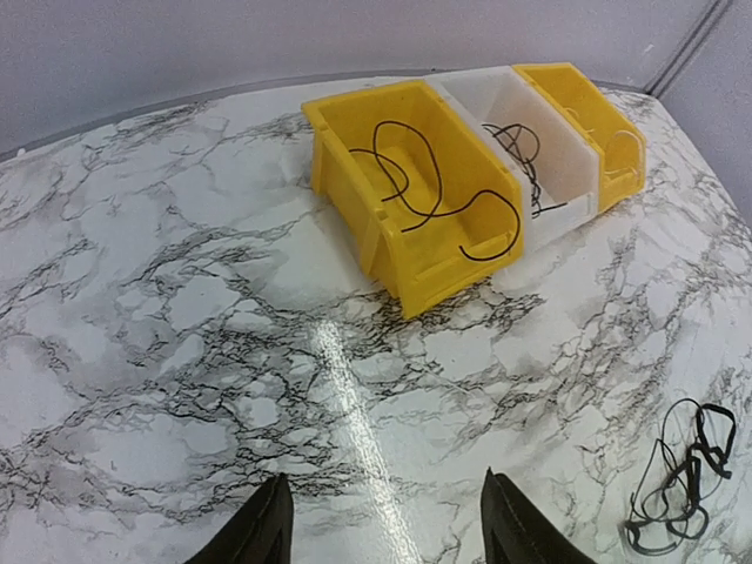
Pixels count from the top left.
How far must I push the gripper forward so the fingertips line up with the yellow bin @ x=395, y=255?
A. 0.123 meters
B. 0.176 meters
B. 0.176 meters

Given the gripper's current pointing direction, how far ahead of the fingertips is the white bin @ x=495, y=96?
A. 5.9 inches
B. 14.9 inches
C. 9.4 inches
B. 14.9 inches

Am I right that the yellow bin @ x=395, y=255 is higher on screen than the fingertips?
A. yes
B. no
A. yes

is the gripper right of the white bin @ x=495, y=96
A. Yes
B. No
B. No

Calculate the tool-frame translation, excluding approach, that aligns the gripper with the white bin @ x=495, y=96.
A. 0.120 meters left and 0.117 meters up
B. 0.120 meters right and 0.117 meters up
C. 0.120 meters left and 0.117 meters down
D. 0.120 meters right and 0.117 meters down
B. 0.120 meters right and 0.117 meters up

